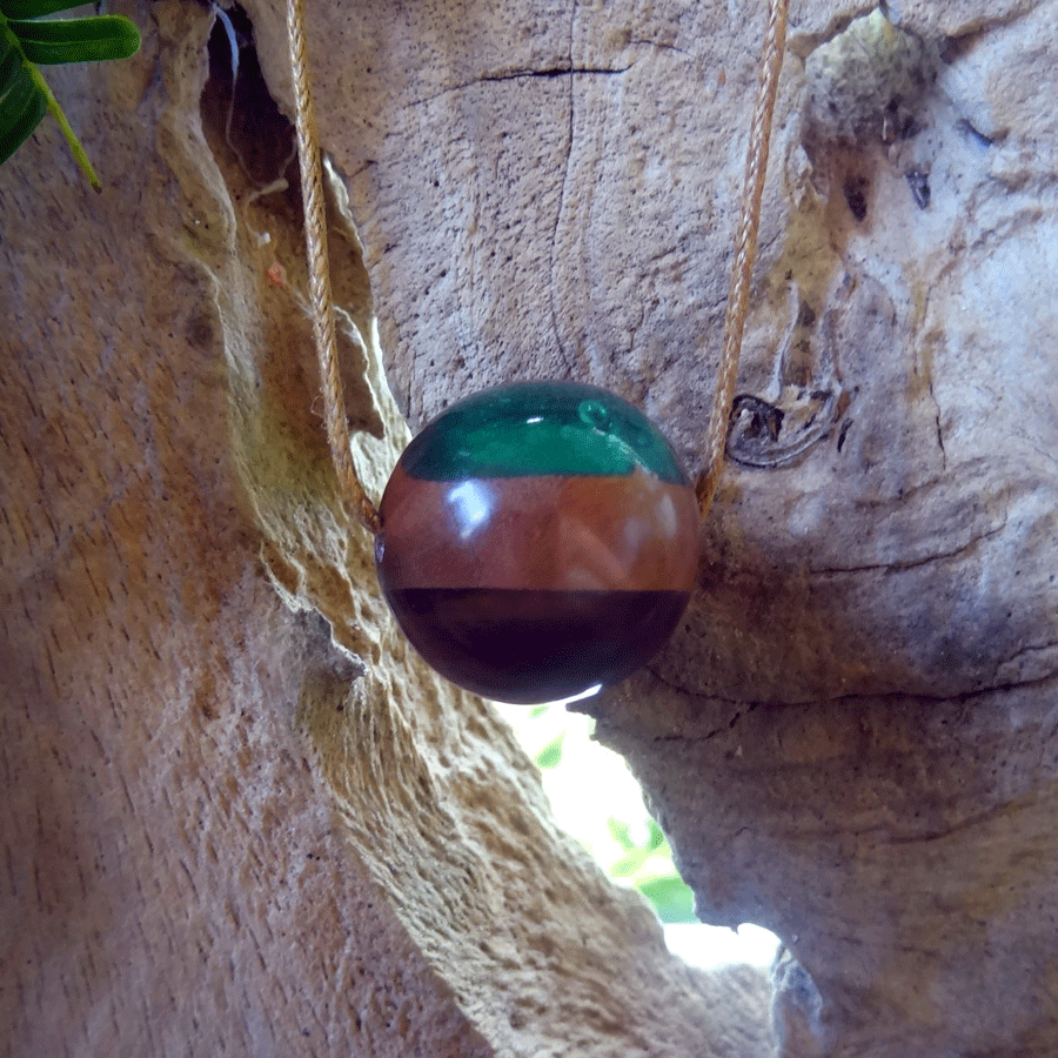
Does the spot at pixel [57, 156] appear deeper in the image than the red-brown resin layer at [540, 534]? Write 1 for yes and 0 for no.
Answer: 1
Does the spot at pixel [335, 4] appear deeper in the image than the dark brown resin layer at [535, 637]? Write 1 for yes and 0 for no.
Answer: 1
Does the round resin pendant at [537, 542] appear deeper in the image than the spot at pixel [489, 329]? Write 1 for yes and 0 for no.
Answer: 0
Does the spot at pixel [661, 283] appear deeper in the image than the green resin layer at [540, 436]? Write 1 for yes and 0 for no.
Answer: 1
